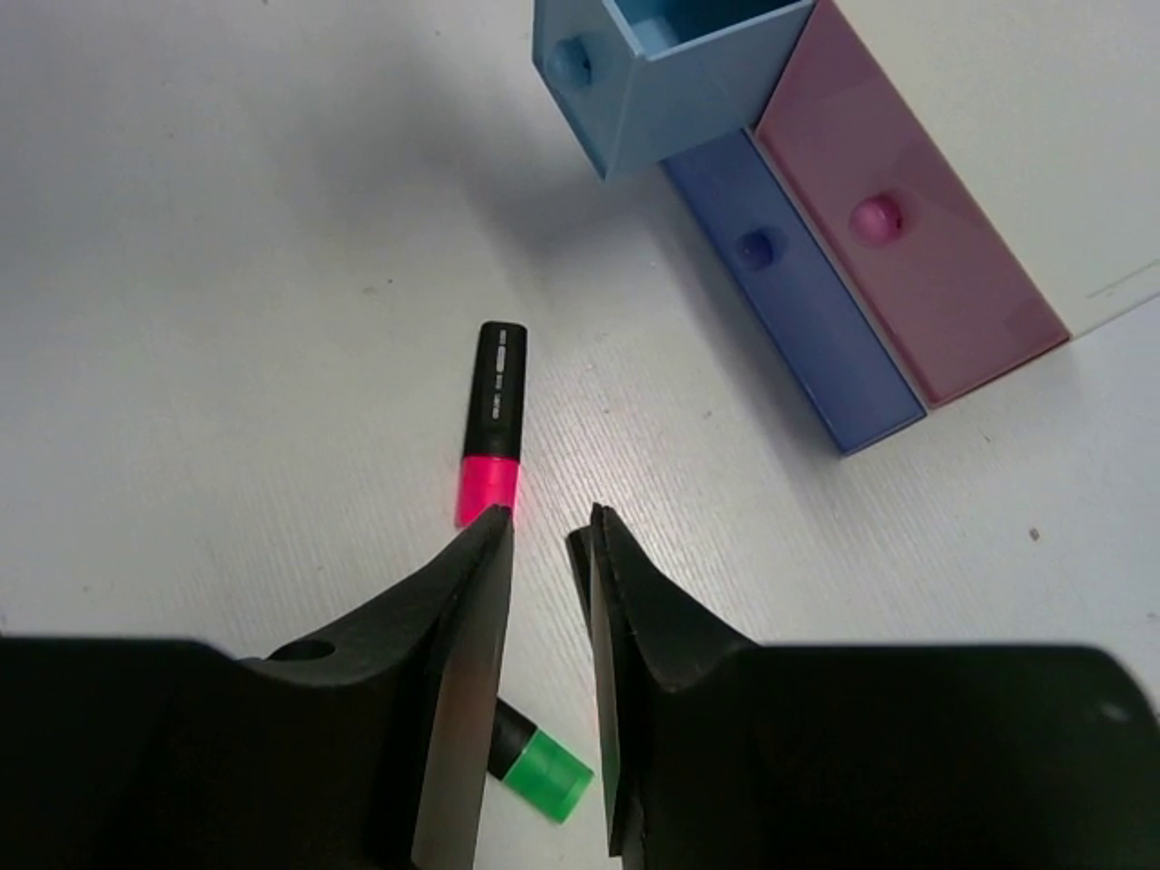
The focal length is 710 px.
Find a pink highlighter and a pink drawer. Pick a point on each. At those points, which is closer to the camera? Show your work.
Pink highlighter: at (490, 475), depth ~ 33.4 cm
Pink drawer: at (956, 307), depth ~ 26.1 cm
Depths: 26.1 < 33.4
Closer: pink drawer
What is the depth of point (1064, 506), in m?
0.38
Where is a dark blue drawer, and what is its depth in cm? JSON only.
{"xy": [860, 394], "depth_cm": 33.7}
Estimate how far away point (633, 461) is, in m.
0.36
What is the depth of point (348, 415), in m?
0.35
